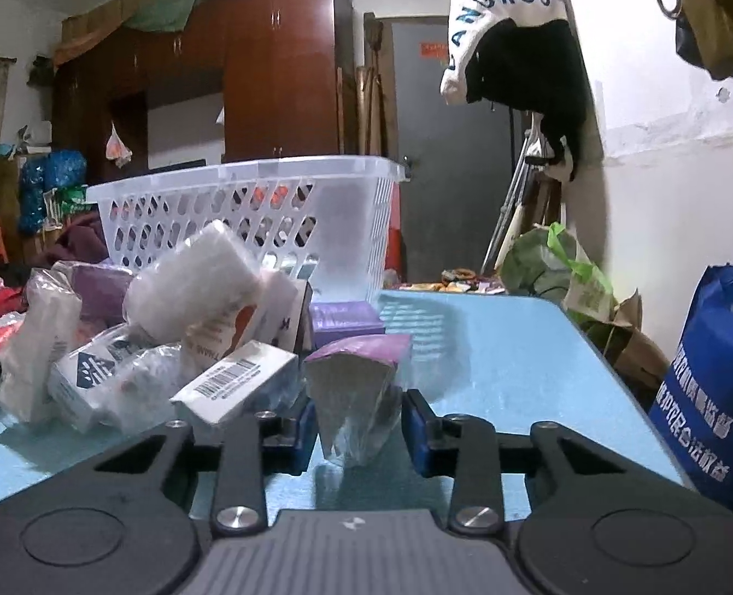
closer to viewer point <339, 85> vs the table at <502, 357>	the table at <502, 357>
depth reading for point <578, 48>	104 cm
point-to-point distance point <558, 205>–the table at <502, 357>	140 cm
